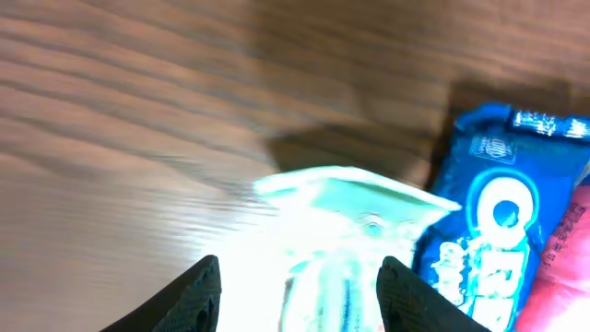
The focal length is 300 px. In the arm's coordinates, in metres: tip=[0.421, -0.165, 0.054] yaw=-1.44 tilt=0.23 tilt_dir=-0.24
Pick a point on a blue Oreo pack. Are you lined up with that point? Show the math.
Blue Oreo pack: at (514, 164)
Going straight down, the gripper lands at: (286, 210)
Error right in the image ≈ 0.090 m
Error up in the image ≈ 0.028 m
Image right, in the arm's axes = (cos(yaw), sin(yaw)) = (cos(-1.44), sin(-1.44)) = (0.130, -0.991)
Image up, in the arm's axes = (-sin(yaw), cos(yaw)) = (0.991, 0.130)
Move = error right × image right + error up × image up = 0.090 × (0.130, -0.991) + 0.028 × (0.991, 0.130) = (0.039, -0.086) m
Target = tip + move = (0.421, -0.165) + (0.039, -0.086) = (0.460, -0.251) m
Length of the move = √(0.039² + (-0.086)²) = 0.094 m
Lined up (within 0.02 m)? 0.094 ≥ 0.02, so no
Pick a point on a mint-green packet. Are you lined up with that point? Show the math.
Mint-green packet: at (357, 217)
Going straight down, the gripper lands at: (286, 210)
Error right in the image ≈ 0.031 m
Error up in the image ≈ 0.000 m
Image right, in the arm's axes = (cos(yaw), sin(yaw)) = (cos(-1.44), sin(-1.44)) = (0.130, -0.991)
Image up, in the arm's axes = (-sin(yaw), cos(yaw)) = (0.991, 0.130)
Move = error right × image right + error up × image up = 0.031 × (0.130, -0.991) + 0.000 × (0.991, 0.130) = (0.004, -0.031) m
Target = tip + move = (0.421, -0.165) + (0.004, -0.031) = (0.425, -0.196) m
Length of the move = √(0.004² + (-0.031)²) = 0.031 m
Lined up (within 0.02 m)? 0.031 ≥ 0.02, so no
